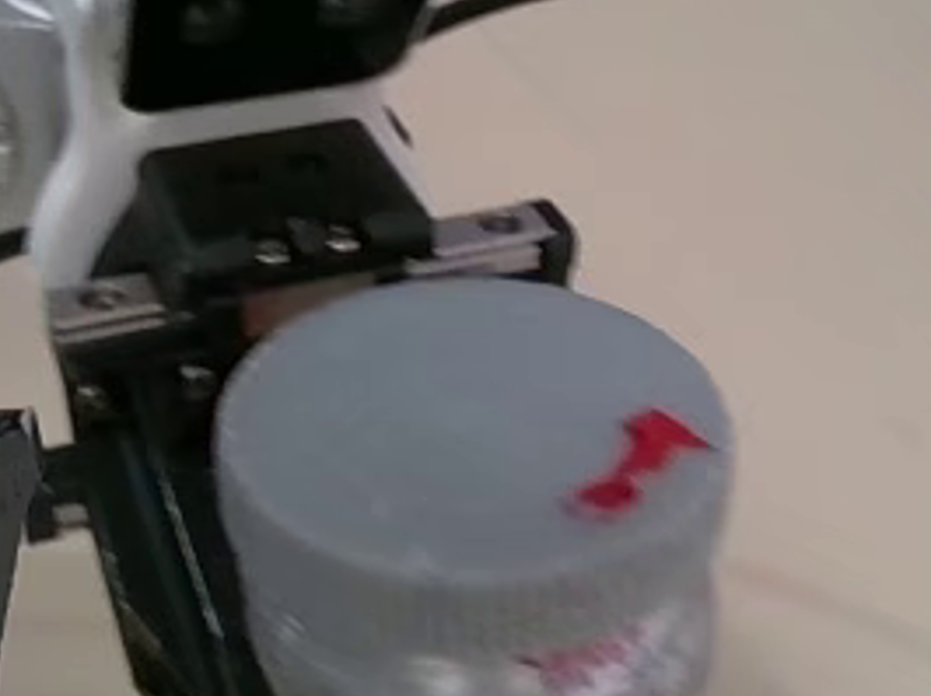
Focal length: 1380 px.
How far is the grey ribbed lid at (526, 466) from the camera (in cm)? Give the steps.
Real size ~ 4.6 cm
Endpoints: (218, 466), (729, 466)
Size in pixels = 729 - 218 = 511 px
Distance = focal length * real size / size in pixels = 1380 * 4.6 / 511 = 12.4 cm
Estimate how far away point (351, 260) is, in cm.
18.0
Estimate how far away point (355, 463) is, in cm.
12.4
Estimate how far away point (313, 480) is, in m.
0.12
